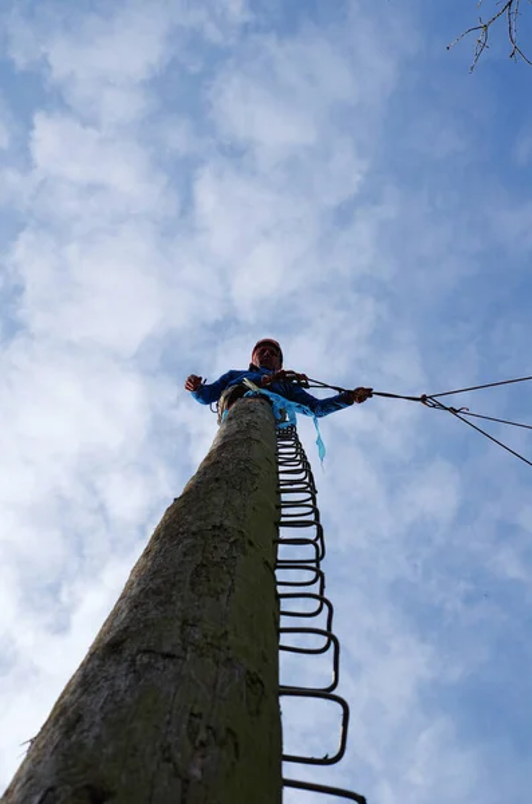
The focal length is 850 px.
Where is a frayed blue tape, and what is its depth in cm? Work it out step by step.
Location: (290, 414)
Edge pixels: (257, 389), (326, 450)
Span in the image = √((326 − 257)² + (450 − 389)²) = 92 px
Actual span ≈ 53.7 cm
Distance from the camera = focal length × actual span / span in the image = 850 × 53.7 / 92 = 496.1 cm
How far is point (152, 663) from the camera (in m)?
2.251
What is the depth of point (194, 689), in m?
2.219
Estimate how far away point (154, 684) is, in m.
2.213
